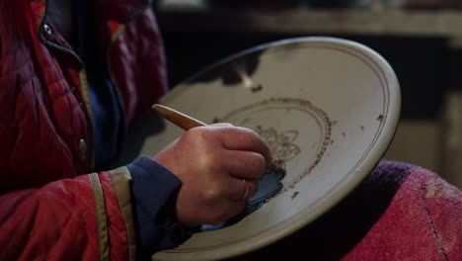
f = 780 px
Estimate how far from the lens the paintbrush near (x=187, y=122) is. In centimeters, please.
75cm

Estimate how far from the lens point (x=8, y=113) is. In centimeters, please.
70cm

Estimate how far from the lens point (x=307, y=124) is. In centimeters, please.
84cm

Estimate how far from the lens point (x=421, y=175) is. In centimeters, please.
76cm

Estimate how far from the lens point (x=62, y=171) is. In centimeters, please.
74cm

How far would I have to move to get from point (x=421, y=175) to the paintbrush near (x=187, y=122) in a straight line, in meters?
0.23m

